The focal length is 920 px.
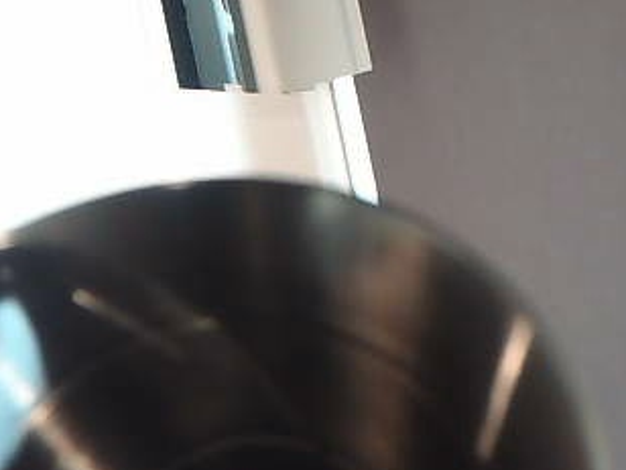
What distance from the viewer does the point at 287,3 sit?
0.52 m

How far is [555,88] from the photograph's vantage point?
0.47 metres

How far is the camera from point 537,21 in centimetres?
46.7

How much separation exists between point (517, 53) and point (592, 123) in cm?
5.5

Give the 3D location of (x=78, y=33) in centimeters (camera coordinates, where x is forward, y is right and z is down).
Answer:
(40.5, -10.1, -8.7)

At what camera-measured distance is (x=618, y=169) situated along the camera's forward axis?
0.45m

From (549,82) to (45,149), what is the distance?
0.25 metres

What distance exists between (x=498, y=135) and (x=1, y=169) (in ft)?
0.84

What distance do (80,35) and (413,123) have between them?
0.645 feet

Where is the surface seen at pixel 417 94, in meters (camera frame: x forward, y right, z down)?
(0.516, 0.059, -0.079)

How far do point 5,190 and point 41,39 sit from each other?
0.227ft

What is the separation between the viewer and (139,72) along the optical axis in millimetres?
432

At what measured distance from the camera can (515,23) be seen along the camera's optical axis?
1.559 ft

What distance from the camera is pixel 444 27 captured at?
500mm

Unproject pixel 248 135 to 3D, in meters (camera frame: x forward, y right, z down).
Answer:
(0.491, -0.034, -0.053)

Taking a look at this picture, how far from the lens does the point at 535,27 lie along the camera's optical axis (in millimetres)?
468

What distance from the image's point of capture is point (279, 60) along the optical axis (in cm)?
52.2
